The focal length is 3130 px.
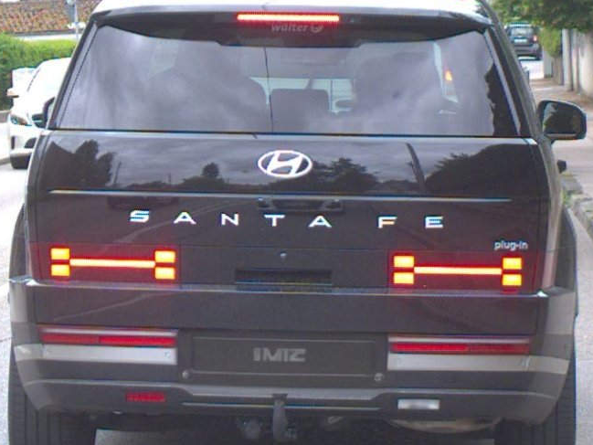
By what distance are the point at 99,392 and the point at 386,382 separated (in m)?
0.88

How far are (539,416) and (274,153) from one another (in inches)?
44.3

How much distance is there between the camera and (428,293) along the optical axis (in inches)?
376

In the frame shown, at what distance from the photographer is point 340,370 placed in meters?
9.62

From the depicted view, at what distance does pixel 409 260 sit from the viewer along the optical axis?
952 cm

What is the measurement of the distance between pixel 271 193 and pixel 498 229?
2.32 ft

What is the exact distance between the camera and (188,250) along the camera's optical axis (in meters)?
9.51

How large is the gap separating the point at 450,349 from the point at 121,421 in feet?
3.34

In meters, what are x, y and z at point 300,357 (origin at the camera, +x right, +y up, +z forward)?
(0.01, -0.41, 9.49)

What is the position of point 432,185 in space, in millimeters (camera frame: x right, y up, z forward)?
(410, 113, 9490)

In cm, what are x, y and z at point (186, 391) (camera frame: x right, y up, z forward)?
(-33, -51, 954)

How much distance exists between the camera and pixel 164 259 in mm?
9562

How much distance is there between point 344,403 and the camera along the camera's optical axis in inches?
374

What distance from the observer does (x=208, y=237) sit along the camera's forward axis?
9520 millimetres

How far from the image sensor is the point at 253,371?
9.54 metres

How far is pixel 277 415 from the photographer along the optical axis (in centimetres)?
948
